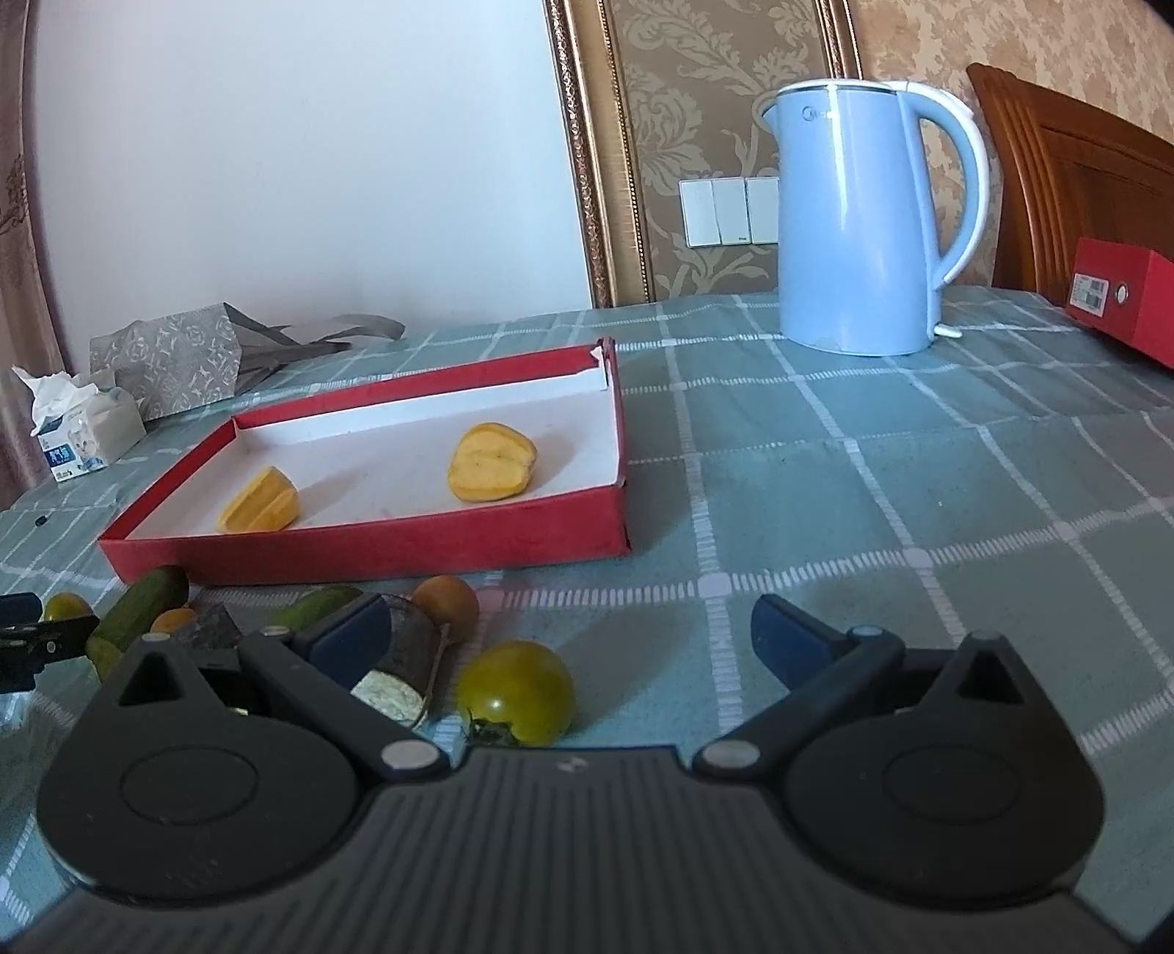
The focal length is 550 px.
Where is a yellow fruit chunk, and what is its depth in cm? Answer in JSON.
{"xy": [495, 459], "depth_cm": 27.5}
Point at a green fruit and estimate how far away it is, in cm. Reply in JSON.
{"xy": [515, 693], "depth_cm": 13.9}
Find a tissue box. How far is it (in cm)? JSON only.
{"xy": [100, 439], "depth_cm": 46.0}
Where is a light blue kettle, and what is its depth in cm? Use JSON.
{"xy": [866, 273], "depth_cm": 37.4}
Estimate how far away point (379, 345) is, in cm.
66.3
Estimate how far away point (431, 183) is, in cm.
72.4
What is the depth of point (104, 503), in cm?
37.7
